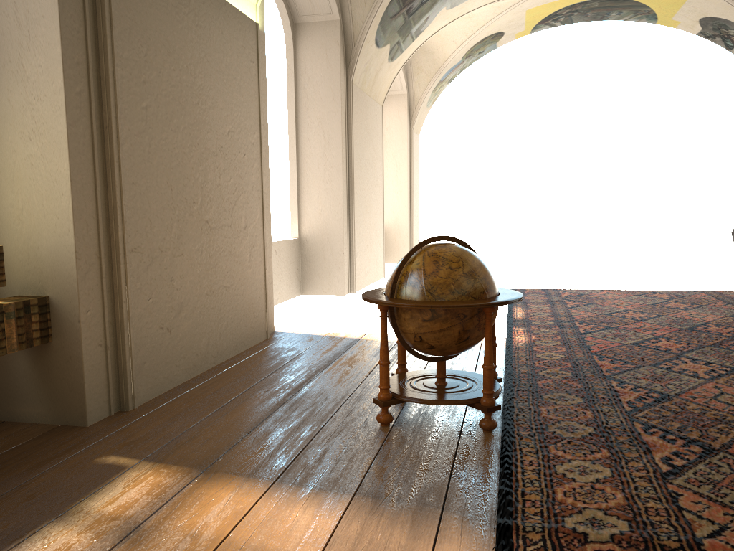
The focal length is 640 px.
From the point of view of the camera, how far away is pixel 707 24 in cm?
1834

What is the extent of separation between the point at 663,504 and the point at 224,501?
8.04ft

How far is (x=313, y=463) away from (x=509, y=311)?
664cm

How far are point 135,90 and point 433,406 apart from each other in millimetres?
3673

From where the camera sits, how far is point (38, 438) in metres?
4.72

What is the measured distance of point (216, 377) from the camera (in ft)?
21.1

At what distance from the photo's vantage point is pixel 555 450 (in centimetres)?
428

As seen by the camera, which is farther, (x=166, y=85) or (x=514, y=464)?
(x=166, y=85)

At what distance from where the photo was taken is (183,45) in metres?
6.15

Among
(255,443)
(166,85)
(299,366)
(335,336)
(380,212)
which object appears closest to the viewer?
(255,443)

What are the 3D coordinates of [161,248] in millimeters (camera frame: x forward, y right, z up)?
(5818, -1880, 362)

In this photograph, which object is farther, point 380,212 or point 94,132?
point 380,212

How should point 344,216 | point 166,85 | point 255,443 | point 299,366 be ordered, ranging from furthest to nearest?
point 344,216
point 299,366
point 166,85
point 255,443

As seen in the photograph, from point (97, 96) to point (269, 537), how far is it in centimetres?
369

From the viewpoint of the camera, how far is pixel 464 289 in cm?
468

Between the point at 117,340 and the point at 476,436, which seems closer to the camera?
the point at 476,436

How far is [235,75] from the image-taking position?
7.31 m

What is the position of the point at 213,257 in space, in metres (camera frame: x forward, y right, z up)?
(6.83, -1.65, 0.33)

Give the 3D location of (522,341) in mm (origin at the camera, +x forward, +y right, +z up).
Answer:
(7867, 1921, -655)

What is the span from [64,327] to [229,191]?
2.78 meters

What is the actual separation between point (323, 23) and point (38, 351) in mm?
9121

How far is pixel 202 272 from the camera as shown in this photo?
6.59 m

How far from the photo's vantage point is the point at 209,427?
4.90m
